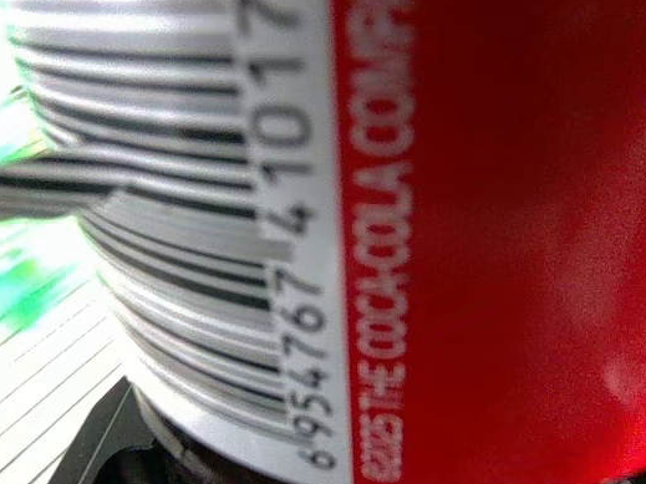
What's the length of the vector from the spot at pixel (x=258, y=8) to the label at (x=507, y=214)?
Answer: 2.4 centimetres or so.
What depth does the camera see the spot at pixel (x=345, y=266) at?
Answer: 4.2 centimetres, roughly.
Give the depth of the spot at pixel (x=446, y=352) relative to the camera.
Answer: It's 4.3 centimetres away.
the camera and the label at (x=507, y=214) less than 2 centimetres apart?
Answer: no
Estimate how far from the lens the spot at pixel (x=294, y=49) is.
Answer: That's 3.6 centimetres.
